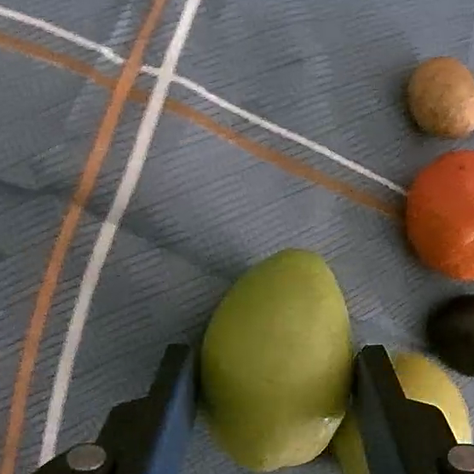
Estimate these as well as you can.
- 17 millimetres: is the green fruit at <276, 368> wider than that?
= Yes
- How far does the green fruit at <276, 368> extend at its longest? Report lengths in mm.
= 52
